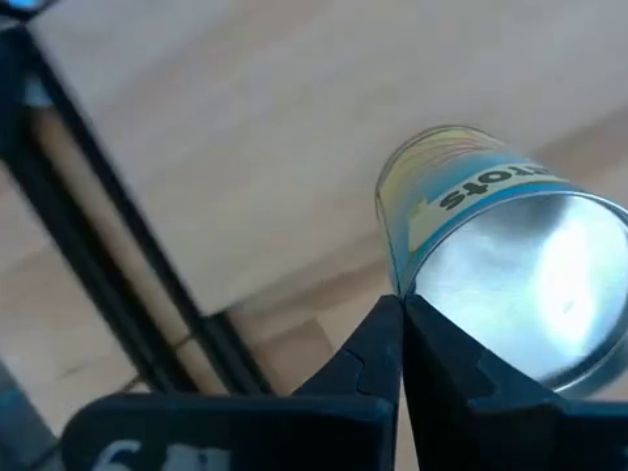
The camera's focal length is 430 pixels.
Input: depth from camera for the spot at pixel column 211, row 381
Use mm.
Output: 331 millimetres
Input: depth from camera for the can at column 510, row 249
Use mm.
Output: 120 millimetres
Input: depth from camera for the spot at pixel column 513, row 327
Use mm.
Output: 124 millimetres
Input: depth from camera for the spot at pixel column 245, row 33
Use mm.
Output: 233 millimetres
Input: depth from camera for the spot at pixel column 215, row 329
Use mm.
Output: 304 millimetres
